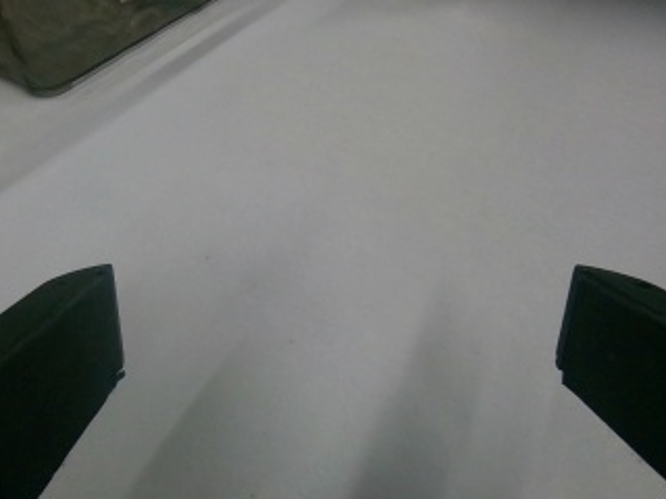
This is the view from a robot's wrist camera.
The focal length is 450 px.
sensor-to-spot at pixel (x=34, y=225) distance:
14cm
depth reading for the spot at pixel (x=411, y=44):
25cm
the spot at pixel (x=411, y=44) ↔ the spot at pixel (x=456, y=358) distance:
19cm
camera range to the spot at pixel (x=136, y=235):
15cm
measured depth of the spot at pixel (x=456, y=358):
14cm
